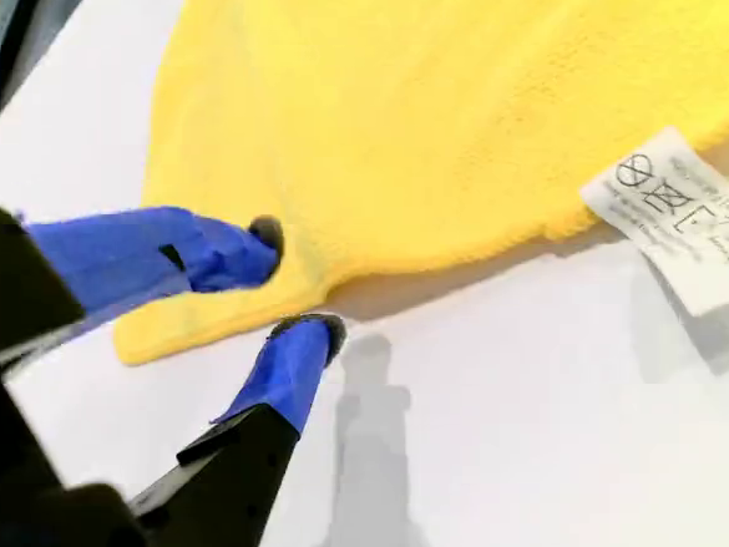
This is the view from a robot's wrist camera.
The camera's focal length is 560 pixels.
**What's the distance to the spot at (x=462, y=349) from the camera position in cm? Digits only.**
15.8

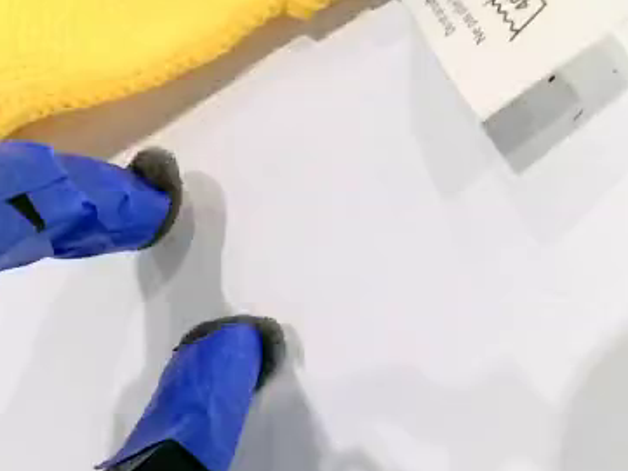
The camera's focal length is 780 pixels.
**What's the distance to the spot at (x=514, y=169) from the camera position in cm? Digits only.**
13.7

